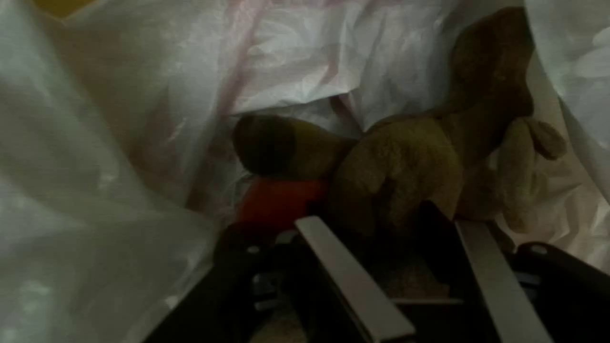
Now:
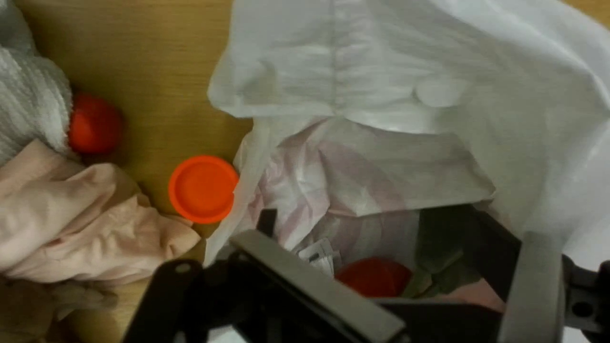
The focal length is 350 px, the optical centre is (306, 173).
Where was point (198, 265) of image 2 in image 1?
on the gripper
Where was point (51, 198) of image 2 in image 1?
out of view
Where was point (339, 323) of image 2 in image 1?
on the gripper
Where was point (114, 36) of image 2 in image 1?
out of view
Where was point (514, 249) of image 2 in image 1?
on the gripper
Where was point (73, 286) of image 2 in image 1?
out of view
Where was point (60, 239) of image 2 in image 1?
out of view
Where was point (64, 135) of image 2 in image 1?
out of view
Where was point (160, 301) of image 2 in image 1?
on the gripper
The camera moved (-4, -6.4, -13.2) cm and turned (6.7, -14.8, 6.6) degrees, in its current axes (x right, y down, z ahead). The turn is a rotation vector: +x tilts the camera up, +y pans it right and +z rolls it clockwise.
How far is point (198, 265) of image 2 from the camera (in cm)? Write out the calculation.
Same point in image 1: it moves with the camera, so can't triangulate
Depth by eye ≈ 10.8 cm
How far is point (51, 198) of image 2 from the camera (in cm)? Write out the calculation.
Same point in image 1: out of view, so can't triangulate
Depth by eye ≈ 21.9 cm
